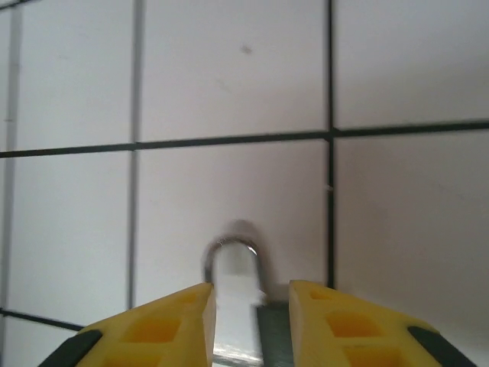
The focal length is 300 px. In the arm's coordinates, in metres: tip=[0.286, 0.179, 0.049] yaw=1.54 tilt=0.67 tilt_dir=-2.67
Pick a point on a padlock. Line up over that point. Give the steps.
Padlock: pixel (263, 306)
Where the gripper would land: (282, 276)
Gap right in the image ≈ -0.009 m
Gap up in the image ≈ -0.013 m
Image right, in the arm's axes = (cos(yaw), sin(yaw)) = (cos(1.54), sin(1.54)) = (0.031, 1.000)
Image up, in the arm's axes = (-sin(yaw), cos(yaw)) = (-1.000, 0.031)
Move = gap right · image right + gap up · image up = -0.009 · (0.031, 1.000) + (-0.013) · (-1.000, 0.031) = (0.013, -0.009) m
Target = tip + move = (0.286, 0.179) + (0.013, -0.009) = (0.299, 0.170) m
Distance to move = √(0.013² + (-0.009)²) = 0.016 m
Lined up before moving (within 0.02 m)? 0.016 < 0.02, so yes
